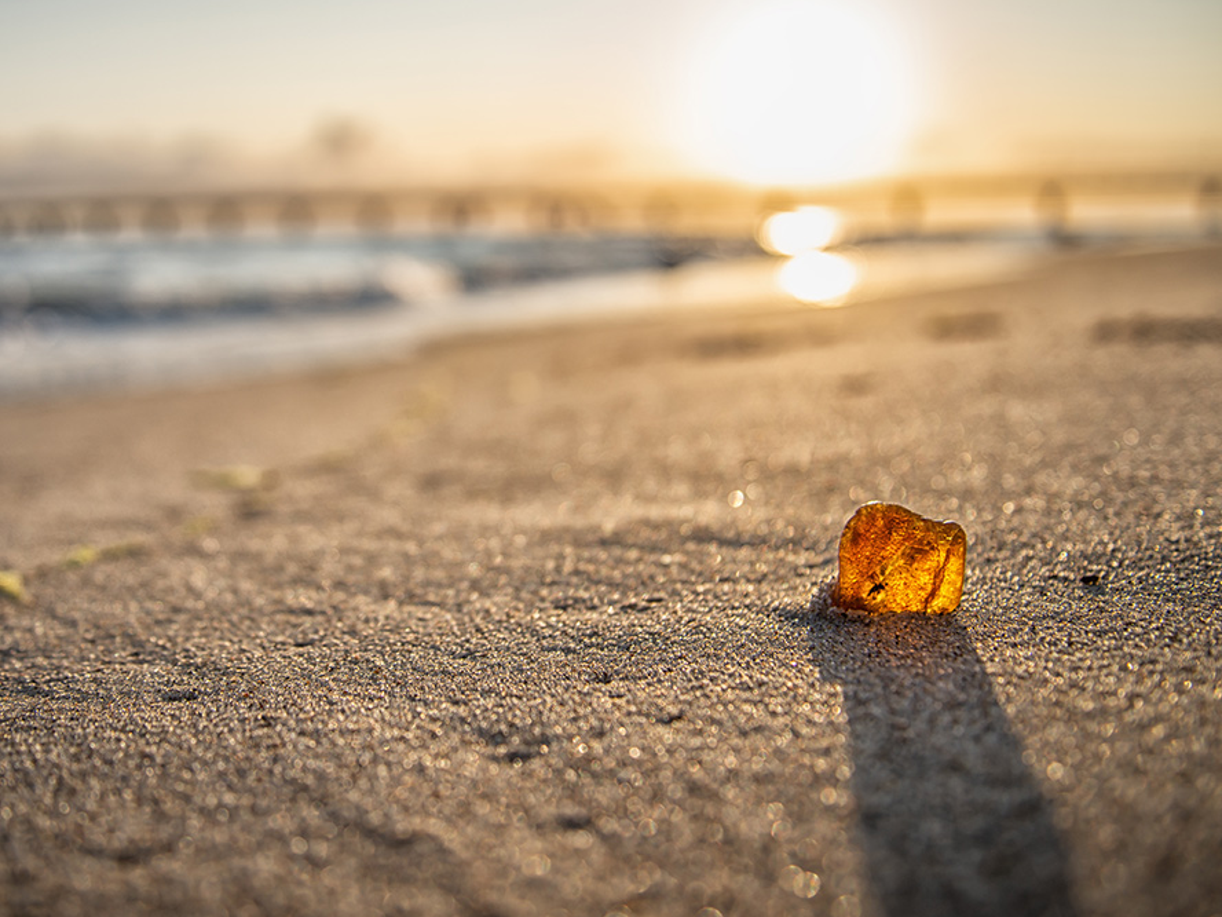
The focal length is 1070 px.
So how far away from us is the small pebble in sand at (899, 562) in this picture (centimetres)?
It's 16.2 centimetres away.
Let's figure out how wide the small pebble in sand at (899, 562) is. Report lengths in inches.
I'd put it at 0.7 inches.
